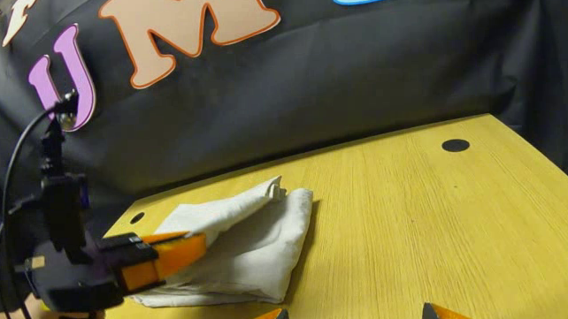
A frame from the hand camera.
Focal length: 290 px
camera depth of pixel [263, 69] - 52.0 centimeters.
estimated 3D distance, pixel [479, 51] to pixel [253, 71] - 42.7 centimeters.
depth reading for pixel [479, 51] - 40.1 centimeters.
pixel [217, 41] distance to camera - 48.6 centimeters.
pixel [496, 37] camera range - 38.0 centimeters.
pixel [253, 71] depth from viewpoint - 52.4 centimeters.
